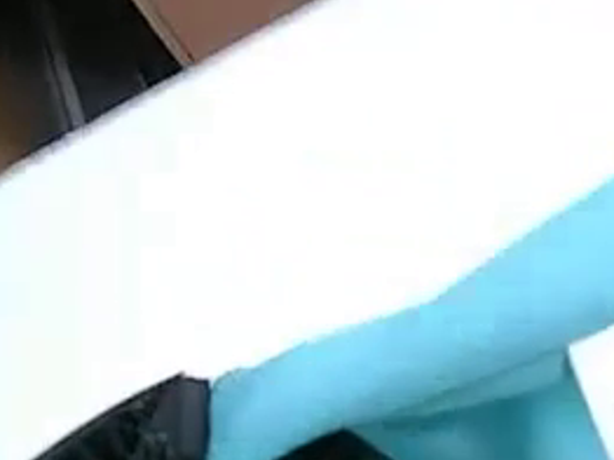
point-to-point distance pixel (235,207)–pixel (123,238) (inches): 2.3
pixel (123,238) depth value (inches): 19.5
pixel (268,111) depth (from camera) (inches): 19.5
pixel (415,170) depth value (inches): 17.6
